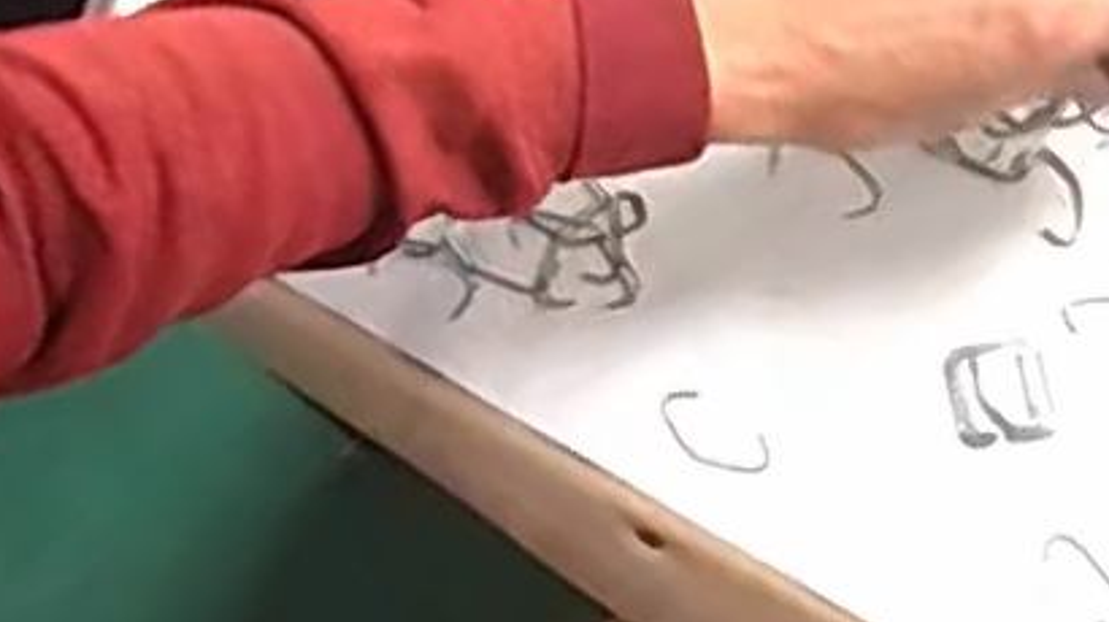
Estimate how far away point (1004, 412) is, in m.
0.494
